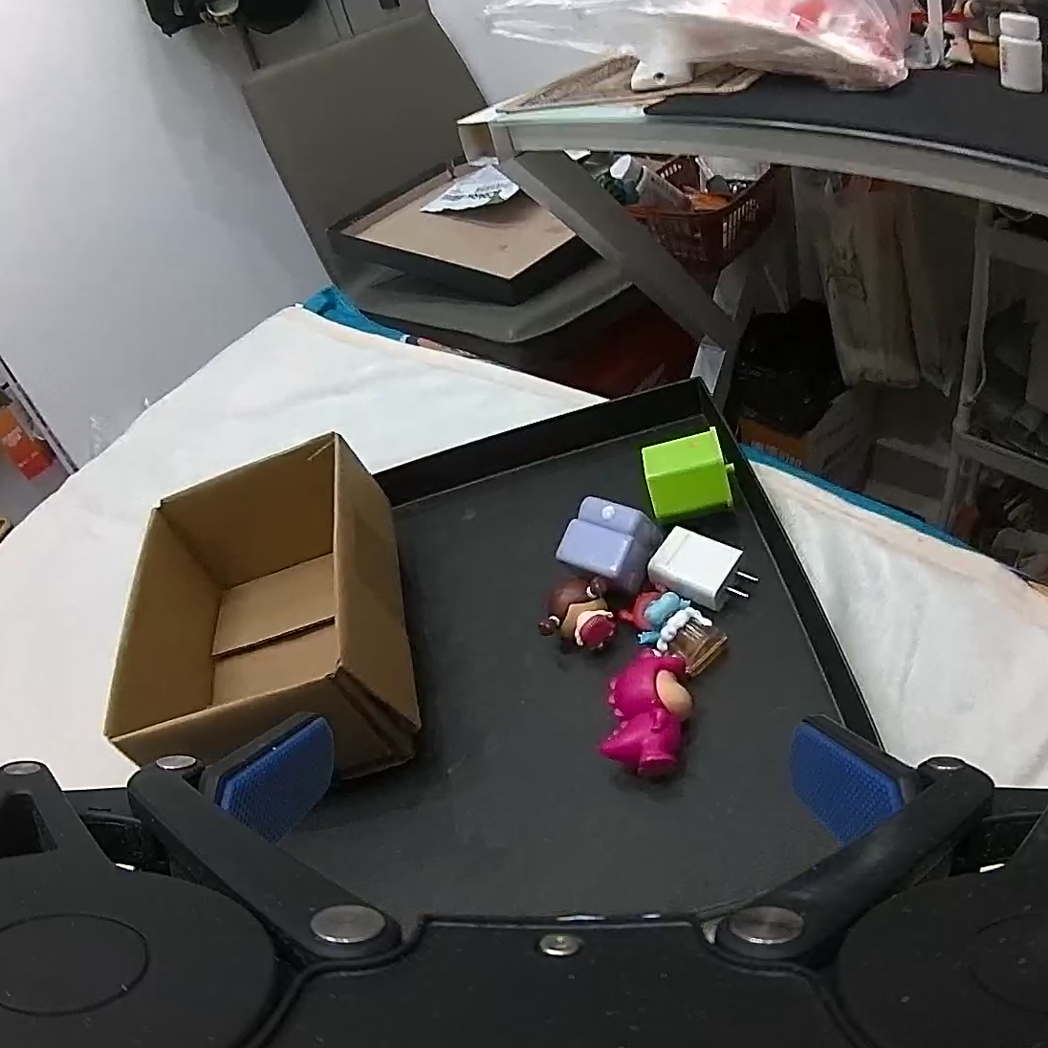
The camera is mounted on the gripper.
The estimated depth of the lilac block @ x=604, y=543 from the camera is 0.395 m.
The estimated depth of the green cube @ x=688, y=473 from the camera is 0.406 m.
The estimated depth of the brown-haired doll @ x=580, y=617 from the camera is 0.387 m.
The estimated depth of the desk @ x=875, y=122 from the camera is 0.302 m.
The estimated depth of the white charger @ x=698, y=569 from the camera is 0.391 m.
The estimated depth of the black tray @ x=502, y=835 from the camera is 0.334 m.
